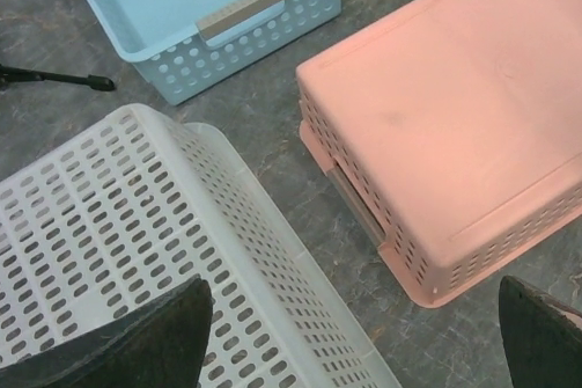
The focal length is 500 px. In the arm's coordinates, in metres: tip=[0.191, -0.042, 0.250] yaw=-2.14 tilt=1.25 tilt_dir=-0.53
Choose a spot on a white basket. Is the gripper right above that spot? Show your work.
White basket: pixel (140, 211)
Spot straight below the gripper: (394, 368)
Error right in the picture ≈ -0.157 m
Error up in the picture ≈ 0.093 m
Picture right, in the arm's axes = (cos(yaw), sin(yaw)) = (cos(-2.14), sin(-2.14)) = (-0.539, -0.842)
Picture up, in the arm's axes = (-sin(yaw), cos(yaw)) = (0.842, -0.539)
Move = error right · picture right + error up · picture up = -0.157 · (-0.539, -0.842) + 0.093 · (0.842, -0.539) = (0.163, 0.082) m
Target = tip + move = (0.191, -0.042) + (0.163, 0.082) = (0.354, 0.040) m
Distance to move = √(0.163² + 0.082²) = 0.182 m
Lined up (within 0.02 m)? 0.182 ≥ 0.02, so no
